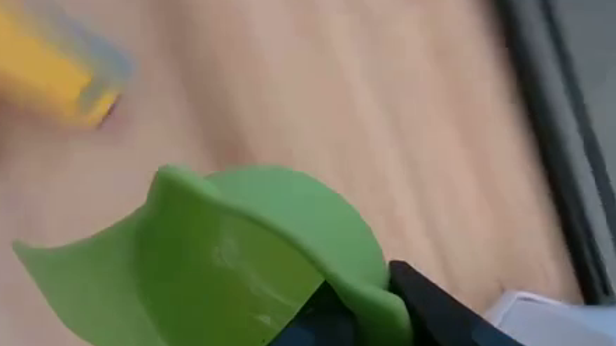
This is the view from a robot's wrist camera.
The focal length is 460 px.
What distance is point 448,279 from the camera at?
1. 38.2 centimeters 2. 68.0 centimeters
1

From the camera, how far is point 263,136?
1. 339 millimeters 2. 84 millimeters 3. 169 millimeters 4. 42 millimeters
1

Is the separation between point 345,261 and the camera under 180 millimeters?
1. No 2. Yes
2

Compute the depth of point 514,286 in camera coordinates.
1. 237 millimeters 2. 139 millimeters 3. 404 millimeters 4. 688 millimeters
3

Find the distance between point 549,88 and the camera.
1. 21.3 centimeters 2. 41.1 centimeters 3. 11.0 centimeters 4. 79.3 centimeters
2

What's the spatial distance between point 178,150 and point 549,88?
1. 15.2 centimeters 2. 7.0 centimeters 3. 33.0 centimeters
3

